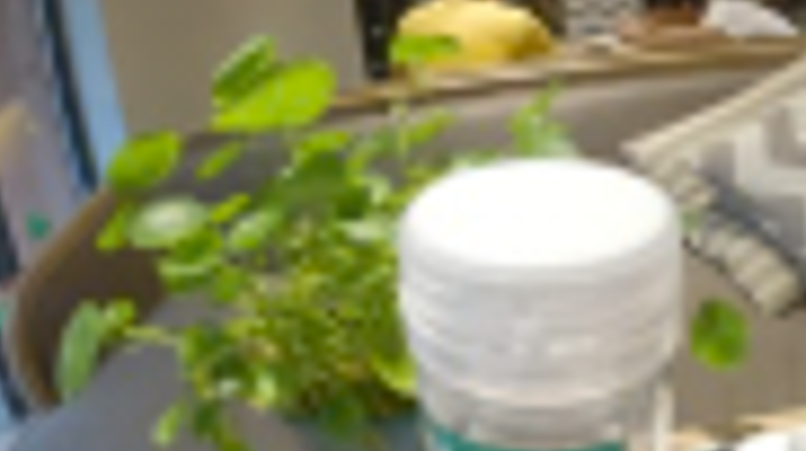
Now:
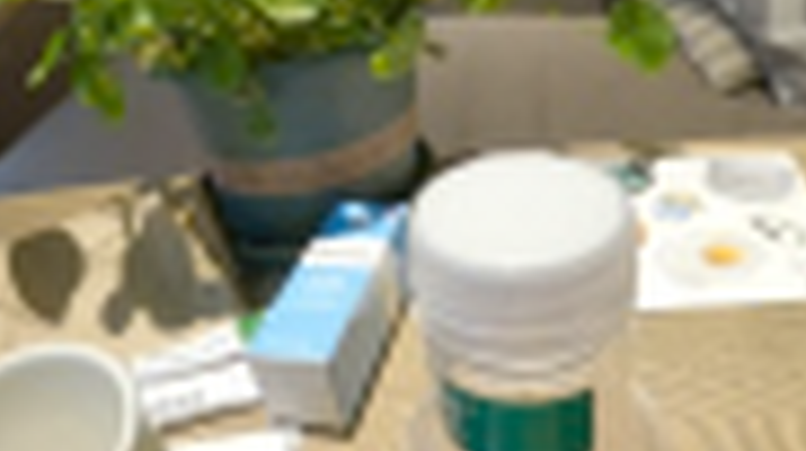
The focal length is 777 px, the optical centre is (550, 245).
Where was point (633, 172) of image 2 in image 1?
out of view
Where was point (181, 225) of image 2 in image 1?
out of view
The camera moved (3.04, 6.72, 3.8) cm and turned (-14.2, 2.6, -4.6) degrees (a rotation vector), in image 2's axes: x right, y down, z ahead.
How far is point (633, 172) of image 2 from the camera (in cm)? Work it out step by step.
In image 1: out of view, so can't triangulate
Depth by eye ≈ 47.2 cm
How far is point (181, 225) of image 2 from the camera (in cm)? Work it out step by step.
In image 1: out of view, so can't triangulate
Depth by eye ≈ 38.2 cm
